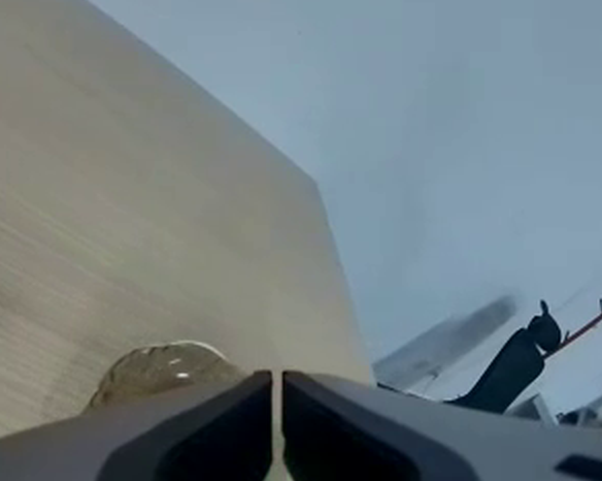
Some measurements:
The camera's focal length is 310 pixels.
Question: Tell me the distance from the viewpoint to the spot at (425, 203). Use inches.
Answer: 40.6 inches.

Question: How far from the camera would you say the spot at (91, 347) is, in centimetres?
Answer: Approximately 18.8 centimetres.

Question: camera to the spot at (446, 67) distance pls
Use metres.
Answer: That's 0.729 metres.

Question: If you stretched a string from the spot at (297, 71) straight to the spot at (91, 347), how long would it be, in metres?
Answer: Estimated: 0.728 metres.

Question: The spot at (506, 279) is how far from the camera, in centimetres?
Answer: The camera is 140.8 centimetres from the spot at (506, 279).

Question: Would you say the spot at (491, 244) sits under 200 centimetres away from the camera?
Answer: Yes

